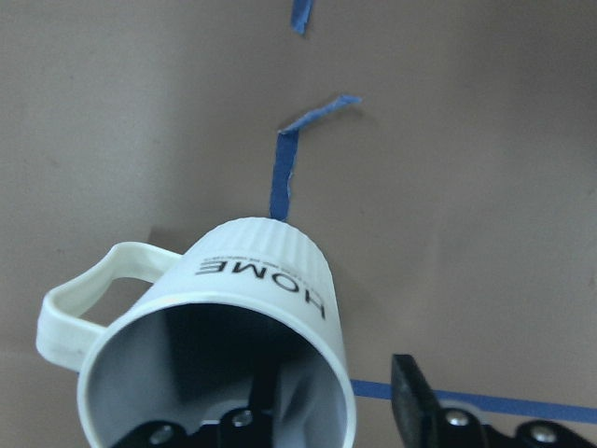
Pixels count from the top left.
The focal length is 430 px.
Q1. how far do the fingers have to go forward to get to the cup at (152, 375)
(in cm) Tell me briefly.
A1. Looking down the gripper's axis, the fingertips are behind the cup at (152, 375) by 0.7 centimeters.

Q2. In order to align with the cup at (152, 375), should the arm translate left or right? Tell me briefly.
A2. With respect to the fingers, the cup at (152, 375) is located on the left.

